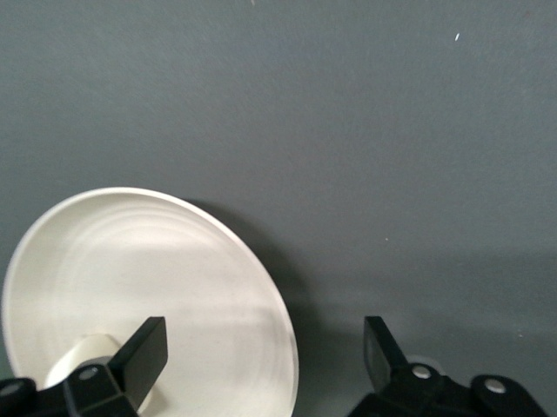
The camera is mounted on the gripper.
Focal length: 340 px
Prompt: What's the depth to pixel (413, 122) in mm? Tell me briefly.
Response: Somewhere near 174 millimeters.

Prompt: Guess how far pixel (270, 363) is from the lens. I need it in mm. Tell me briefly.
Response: Maybe 201 millimeters.

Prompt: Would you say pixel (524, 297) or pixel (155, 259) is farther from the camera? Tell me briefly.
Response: Pixel (155, 259) is deeper.

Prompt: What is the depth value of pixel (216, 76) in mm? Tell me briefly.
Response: 191 millimeters or so.

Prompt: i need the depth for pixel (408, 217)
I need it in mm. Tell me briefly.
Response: 183 millimeters.

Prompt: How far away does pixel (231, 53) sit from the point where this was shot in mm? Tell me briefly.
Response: About 187 millimeters.

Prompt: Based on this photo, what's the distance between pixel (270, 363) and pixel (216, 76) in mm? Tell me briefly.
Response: Close to 171 millimeters.

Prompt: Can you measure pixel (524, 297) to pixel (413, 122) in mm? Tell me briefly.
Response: Somewhere around 110 millimeters.

